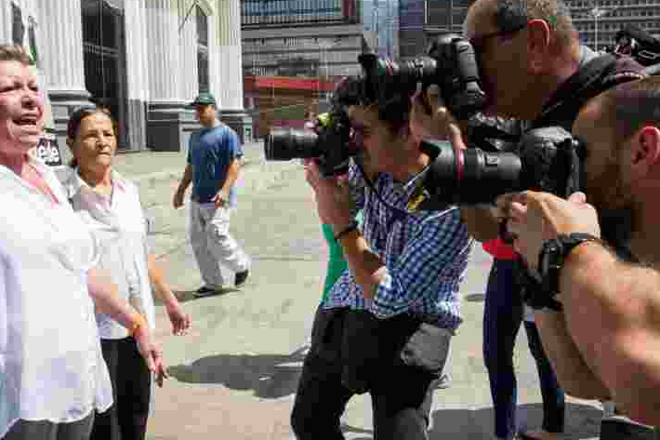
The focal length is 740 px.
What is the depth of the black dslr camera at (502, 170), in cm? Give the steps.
Edges: (423, 173), (583, 159)
Real span ≈ 28.9 cm
Apparent span = √((583 − 423)² + (173 − 159)²) = 161 px
Distance = focal length × real span / apparent span = 740 × 28.9 / 161 = 132.8 cm
